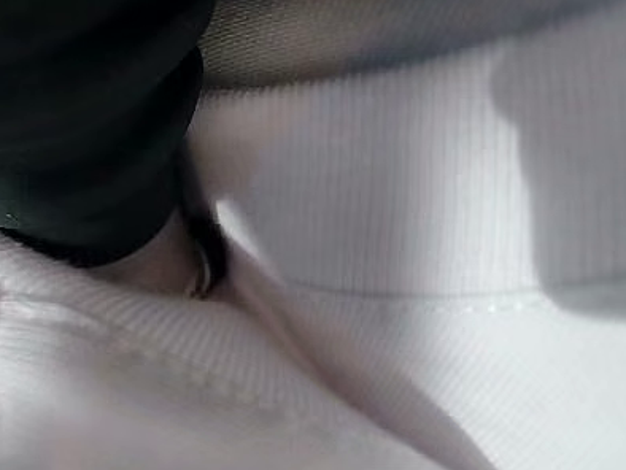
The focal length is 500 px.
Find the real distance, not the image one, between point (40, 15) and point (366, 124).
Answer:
roughly 0.05 meters
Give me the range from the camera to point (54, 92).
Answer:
roughly 0.05 meters
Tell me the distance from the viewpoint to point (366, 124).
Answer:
roughly 0.08 meters
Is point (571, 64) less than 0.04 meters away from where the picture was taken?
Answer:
nope
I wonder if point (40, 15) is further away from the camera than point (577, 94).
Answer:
nope
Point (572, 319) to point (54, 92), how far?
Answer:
roughly 0.08 meters
